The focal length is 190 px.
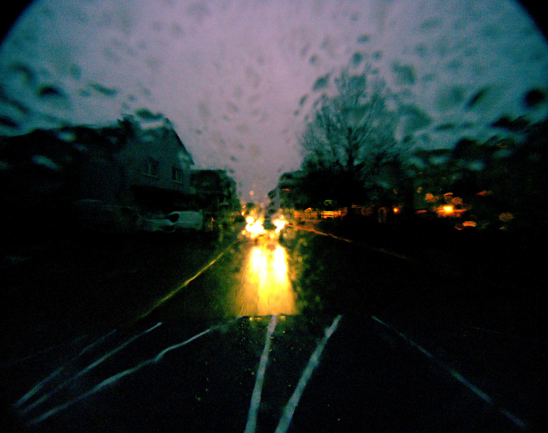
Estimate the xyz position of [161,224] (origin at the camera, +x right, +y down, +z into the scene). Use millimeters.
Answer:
(-5948, 301, 10060)

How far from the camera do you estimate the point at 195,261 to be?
711cm

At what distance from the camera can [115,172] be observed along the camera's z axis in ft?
39.9

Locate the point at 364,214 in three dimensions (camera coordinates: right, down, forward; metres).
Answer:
(7.68, -0.39, 16.57)

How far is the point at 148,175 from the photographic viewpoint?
45.3ft

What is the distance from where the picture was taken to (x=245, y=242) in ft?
40.4

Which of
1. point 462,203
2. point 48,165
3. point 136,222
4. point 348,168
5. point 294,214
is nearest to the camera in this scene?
point 136,222

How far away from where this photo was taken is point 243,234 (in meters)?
17.2

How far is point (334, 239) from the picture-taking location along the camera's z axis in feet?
41.7

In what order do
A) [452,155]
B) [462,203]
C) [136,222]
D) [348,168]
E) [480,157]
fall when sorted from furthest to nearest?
[452,155] > [462,203] > [480,157] > [348,168] > [136,222]

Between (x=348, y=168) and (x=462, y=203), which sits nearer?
(x=348, y=168)

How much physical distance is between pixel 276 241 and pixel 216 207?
17721 mm

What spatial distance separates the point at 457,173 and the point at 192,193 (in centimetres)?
3762

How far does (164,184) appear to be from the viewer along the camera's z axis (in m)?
15.2

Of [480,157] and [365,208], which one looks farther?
[480,157]

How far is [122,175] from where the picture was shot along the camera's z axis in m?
12.0

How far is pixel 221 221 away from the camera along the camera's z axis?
1156 inches

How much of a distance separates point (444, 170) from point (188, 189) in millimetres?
38215

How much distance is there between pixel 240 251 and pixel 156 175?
10.2 m

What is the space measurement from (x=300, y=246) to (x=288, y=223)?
2206 centimetres

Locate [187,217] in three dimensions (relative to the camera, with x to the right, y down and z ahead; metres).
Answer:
(-5.69, -0.08, 12.41)

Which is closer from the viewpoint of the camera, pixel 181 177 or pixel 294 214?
pixel 181 177

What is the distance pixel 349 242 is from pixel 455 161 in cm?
3113
